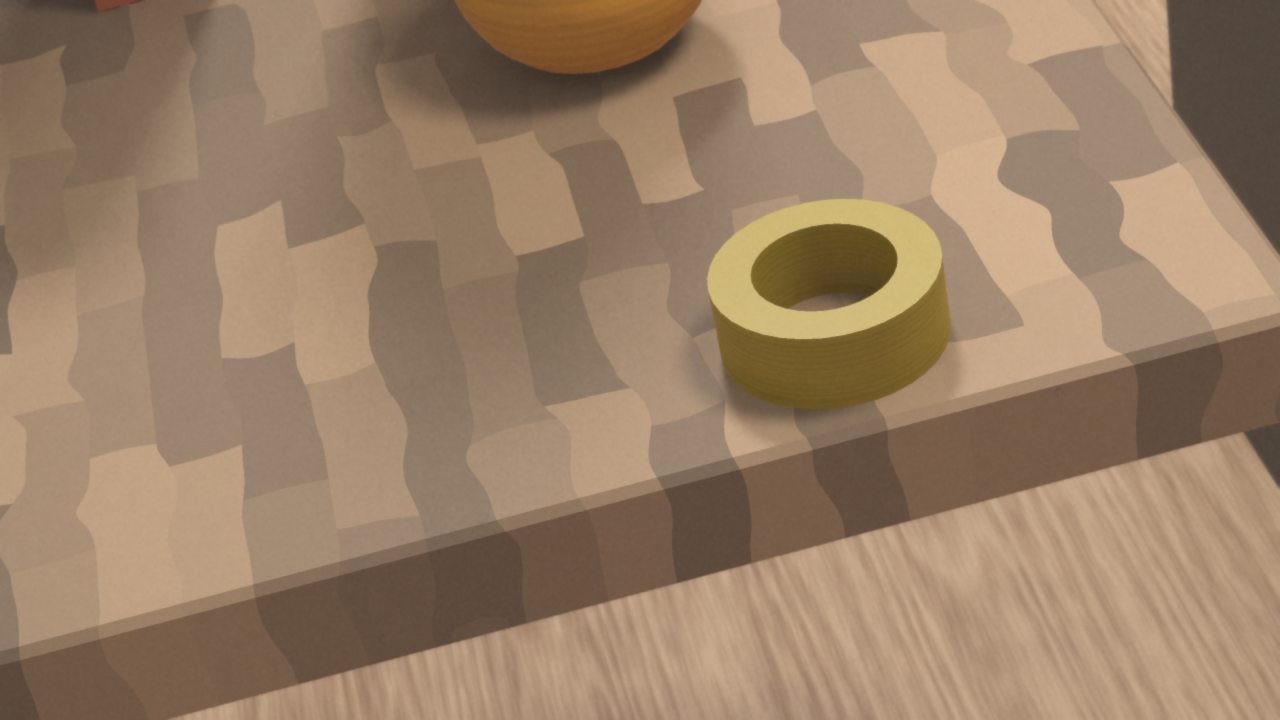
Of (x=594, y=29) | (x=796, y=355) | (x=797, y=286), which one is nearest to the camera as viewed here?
(x=796, y=355)

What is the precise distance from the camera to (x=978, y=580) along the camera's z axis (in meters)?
1.615

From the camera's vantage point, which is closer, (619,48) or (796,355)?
(796,355)

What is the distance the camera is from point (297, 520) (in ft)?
1.892

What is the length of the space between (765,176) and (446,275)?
8.0 centimetres

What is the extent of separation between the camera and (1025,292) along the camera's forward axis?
596mm

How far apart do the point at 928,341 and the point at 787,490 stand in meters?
0.044

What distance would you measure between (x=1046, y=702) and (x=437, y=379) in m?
0.977

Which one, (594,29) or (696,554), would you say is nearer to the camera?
(696,554)

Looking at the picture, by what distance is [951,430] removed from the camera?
57.3 cm

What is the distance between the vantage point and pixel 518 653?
1633 millimetres

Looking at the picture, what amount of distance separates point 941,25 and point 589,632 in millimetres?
984

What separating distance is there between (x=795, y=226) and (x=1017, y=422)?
0.067 meters

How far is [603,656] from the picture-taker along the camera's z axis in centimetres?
161.8

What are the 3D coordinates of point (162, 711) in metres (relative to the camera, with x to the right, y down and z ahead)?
(-0.101, 0.075, 0.574)

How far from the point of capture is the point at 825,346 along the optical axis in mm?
565

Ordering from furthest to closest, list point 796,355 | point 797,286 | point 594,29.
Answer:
point 594,29, point 797,286, point 796,355

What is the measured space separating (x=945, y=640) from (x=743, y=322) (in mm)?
1033

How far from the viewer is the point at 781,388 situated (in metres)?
0.576

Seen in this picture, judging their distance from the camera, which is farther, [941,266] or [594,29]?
[594,29]

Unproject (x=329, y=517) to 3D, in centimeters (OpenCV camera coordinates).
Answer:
(-6.6, 3.4, 57.6)

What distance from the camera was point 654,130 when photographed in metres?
0.675

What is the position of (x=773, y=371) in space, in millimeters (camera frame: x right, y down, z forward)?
(28, 2, 574)
